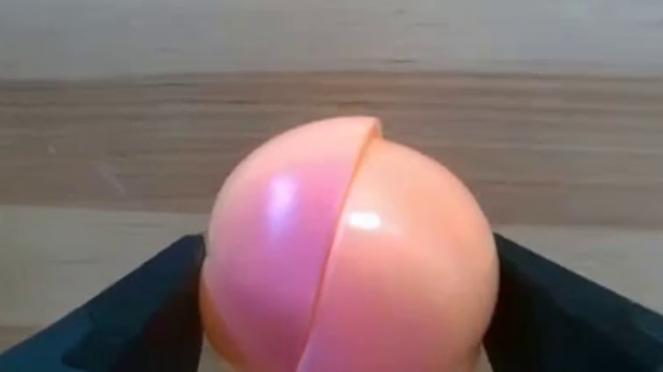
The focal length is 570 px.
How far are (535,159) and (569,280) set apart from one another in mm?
44

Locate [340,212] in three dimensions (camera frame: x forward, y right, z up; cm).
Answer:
(8.6, 0.1, -0.4)

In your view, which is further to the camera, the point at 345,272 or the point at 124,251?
the point at 124,251

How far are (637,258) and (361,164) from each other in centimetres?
7.5

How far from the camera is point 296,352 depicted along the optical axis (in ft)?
0.281

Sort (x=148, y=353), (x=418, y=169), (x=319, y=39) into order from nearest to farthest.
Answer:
(x=148, y=353)
(x=418, y=169)
(x=319, y=39)

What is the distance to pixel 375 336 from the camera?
8.5cm

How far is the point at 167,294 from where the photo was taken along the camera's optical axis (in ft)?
0.263

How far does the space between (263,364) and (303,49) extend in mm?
65

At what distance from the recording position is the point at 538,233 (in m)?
0.127

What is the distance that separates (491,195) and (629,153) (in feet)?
0.100

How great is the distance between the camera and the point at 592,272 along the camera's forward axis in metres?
0.128

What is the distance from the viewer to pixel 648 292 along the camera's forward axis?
129 millimetres

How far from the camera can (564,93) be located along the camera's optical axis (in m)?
0.123

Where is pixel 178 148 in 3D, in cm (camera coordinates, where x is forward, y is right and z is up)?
(12.2, -3.4, 0.8)

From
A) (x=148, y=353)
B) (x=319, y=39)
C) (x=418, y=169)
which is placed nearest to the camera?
(x=148, y=353)

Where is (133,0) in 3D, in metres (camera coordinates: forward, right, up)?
(0.118, -0.043, 0.040)

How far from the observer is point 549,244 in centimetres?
12.7

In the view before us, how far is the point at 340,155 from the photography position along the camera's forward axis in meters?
0.091

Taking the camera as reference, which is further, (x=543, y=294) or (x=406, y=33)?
(x=406, y=33)

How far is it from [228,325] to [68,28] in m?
0.076

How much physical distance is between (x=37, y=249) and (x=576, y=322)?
0.109 m
